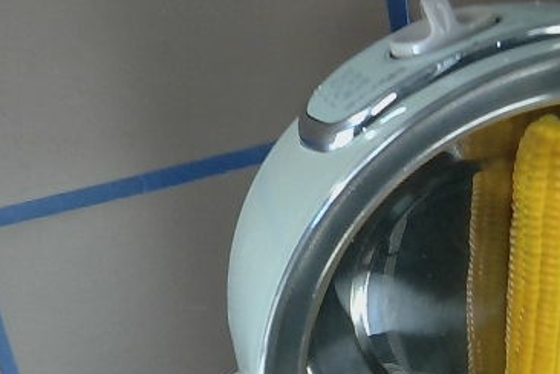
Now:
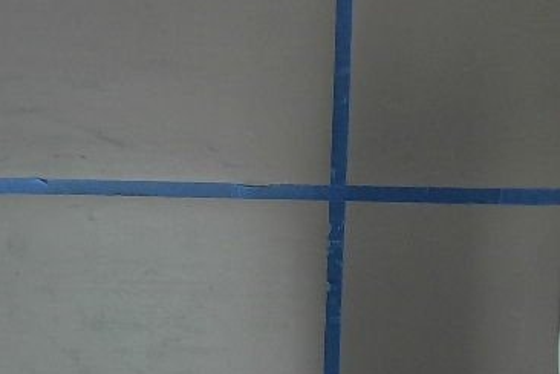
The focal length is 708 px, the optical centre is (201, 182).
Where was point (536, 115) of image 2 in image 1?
[134, 72]
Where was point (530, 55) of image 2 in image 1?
[104, 0]
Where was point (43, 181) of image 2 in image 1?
out of view
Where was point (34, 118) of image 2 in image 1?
out of view
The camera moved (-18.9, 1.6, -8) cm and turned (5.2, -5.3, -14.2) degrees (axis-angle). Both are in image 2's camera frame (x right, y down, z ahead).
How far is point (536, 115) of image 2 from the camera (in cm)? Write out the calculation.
In image 1: (134, 72)
Lens distortion: small
Without the rotation = (134, 72) rotated by (-5.2, 5.3, 14.2) degrees = (220, 132)
Disparity in x = 220 - 536 = -316 px
Pixels from centre = 220 - 201 = 19 px
Depth = (focal length * move right - pixels from centre * move ahead) / disparity = (708 * (-18.9) - 19 * (-8)) / (-316) = (-13381.2 - (-152)) / (-316) = -13229.2 / (-316) = 41.9 cm
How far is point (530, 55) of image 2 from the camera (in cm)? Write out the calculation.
In image 1: (104, 0)
Lens distortion: small
Without the rotation = (104, 0) rotated by (-5.2, 5.3, 14.2) degrees = (209, 58)
Disparity in x = 209 - 530 = -321 px
Pixels from centre = 209 - 201 = 8 px
Depth = (focal length * move right - pixels from centre * move ahead) / disparity = (708 * (-18.9) - 8 * (-8)) / (-321) = (-13381.2 - (-64)) / (-321) = -13317.2 / (-321) = 41.5 cm
